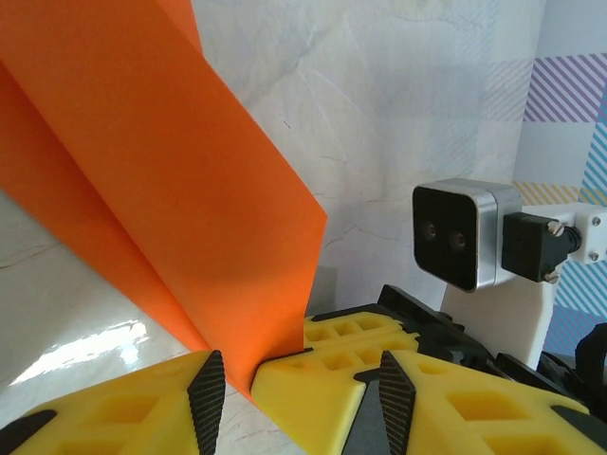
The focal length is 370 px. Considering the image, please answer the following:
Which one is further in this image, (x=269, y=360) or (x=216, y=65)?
(x=269, y=360)

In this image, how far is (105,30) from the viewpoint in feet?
0.281

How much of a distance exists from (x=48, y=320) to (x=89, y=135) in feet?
0.156

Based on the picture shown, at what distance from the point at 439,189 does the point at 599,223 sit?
0.059m

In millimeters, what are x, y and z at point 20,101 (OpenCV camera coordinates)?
(-60, -27, 79)

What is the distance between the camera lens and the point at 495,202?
0.448 ft

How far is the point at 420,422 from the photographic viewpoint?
6.6cm

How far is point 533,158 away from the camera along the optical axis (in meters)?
0.536

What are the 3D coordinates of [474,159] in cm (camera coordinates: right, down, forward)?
(16.7, -6.5, 34.9)

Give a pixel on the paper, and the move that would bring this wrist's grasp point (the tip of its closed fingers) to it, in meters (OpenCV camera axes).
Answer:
[172, 190], offset (-0.037, -0.046, 0.013)

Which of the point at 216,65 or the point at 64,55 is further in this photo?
the point at 216,65

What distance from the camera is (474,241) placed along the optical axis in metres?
0.140

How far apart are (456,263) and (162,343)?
11.5 cm

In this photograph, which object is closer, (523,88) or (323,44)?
(323,44)

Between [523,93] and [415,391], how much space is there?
0.502 m

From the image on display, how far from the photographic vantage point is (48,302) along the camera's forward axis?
0.301ft

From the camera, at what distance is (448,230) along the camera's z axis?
153 mm

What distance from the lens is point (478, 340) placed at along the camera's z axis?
0.535 feet
